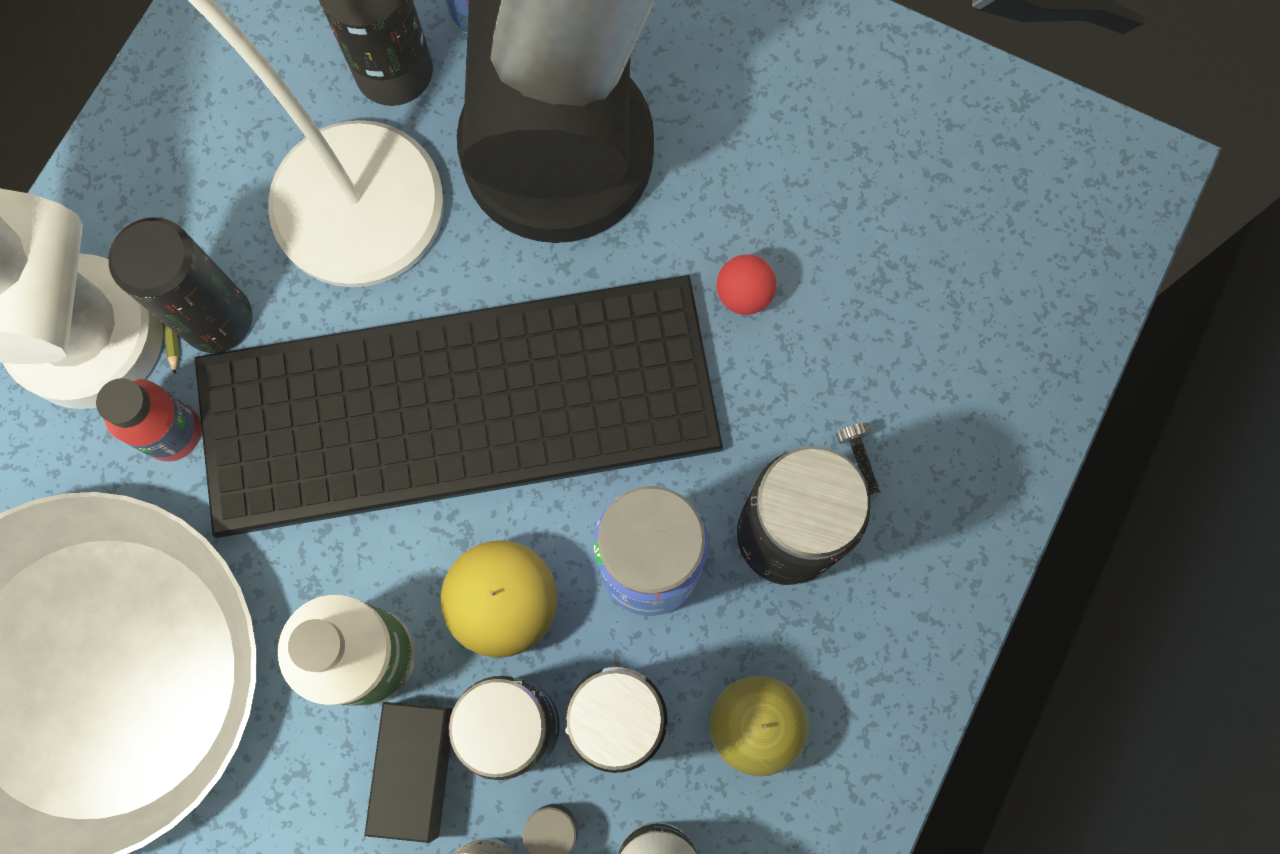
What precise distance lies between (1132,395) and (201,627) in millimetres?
804

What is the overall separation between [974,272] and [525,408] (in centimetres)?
34.2

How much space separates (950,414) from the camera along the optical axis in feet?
2.999

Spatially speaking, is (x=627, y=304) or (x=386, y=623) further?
(x=627, y=304)

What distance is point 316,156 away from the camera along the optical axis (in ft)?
3.080

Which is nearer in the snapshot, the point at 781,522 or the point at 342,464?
the point at 781,522

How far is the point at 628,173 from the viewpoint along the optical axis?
91.7cm

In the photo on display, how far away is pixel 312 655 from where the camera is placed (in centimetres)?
73.3

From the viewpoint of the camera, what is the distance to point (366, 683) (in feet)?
2.527

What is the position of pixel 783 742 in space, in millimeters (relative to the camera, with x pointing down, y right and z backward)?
(199, 91, -811)

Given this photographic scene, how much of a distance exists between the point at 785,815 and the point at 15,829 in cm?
50.2

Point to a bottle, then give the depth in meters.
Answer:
(149,418), 0.837 meters

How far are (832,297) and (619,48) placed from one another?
276 mm

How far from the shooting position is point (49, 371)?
886mm

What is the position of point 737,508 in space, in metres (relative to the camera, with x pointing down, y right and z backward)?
(0.057, 0.068, -0.900)

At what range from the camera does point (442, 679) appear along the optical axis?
874 mm

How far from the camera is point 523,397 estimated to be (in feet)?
2.952

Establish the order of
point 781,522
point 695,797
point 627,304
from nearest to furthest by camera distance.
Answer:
point 781,522 < point 695,797 < point 627,304
